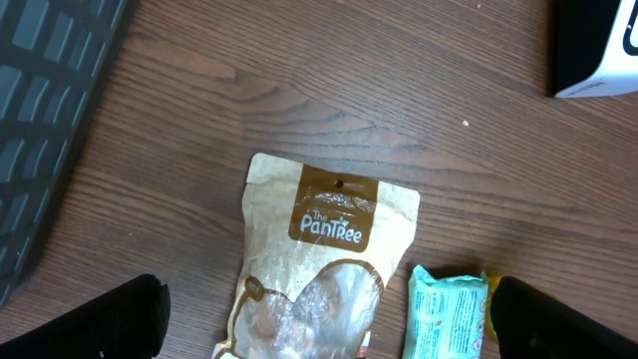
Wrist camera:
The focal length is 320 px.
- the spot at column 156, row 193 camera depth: 28 cm
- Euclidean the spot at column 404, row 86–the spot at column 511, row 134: 12 cm
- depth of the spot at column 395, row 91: 30 cm
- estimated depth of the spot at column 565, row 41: 30 cm
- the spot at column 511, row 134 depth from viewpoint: 32 cm
